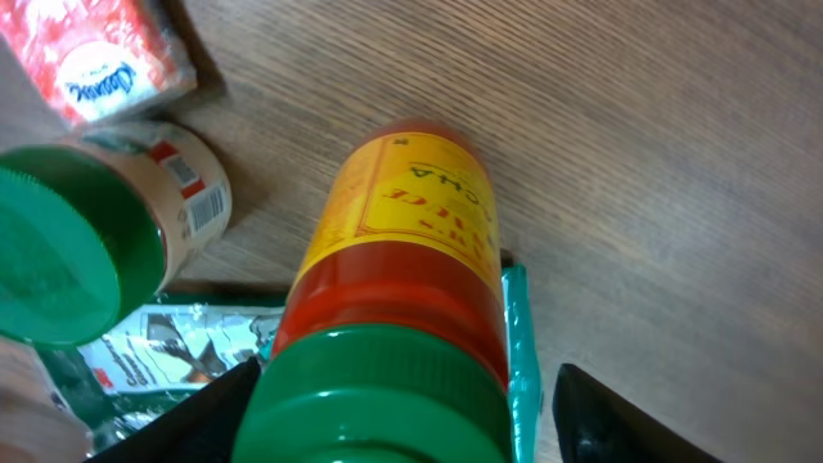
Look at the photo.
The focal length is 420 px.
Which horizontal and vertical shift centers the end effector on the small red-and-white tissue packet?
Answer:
Left: 11.8 cm, up: 6.9 cm.
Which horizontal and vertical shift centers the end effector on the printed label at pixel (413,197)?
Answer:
Right: 0.2 cm, up: 3.4 cm.
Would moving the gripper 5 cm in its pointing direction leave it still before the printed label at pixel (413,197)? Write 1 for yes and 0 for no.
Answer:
0
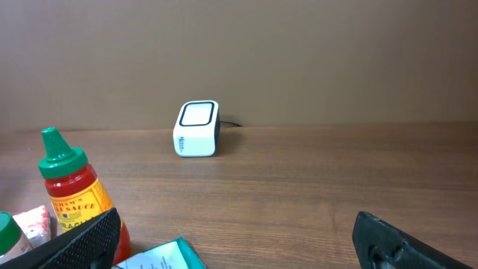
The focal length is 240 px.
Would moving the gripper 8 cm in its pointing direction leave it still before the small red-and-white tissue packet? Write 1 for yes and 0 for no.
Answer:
1
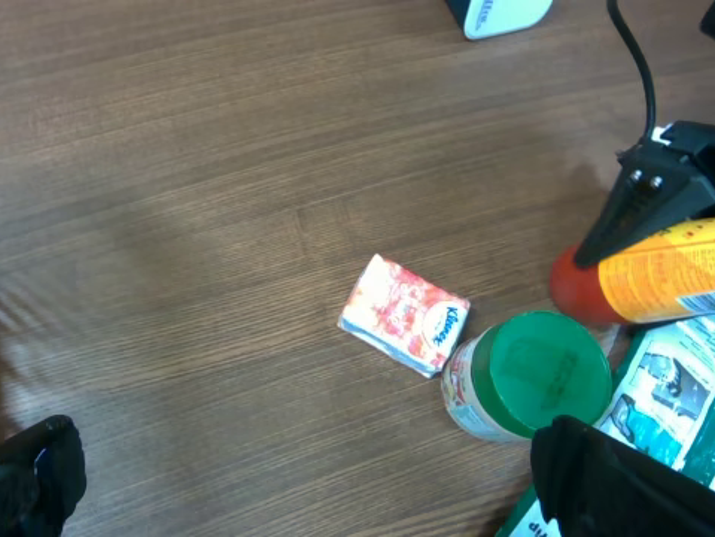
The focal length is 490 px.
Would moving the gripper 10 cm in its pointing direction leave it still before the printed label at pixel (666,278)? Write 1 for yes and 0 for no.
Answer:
1
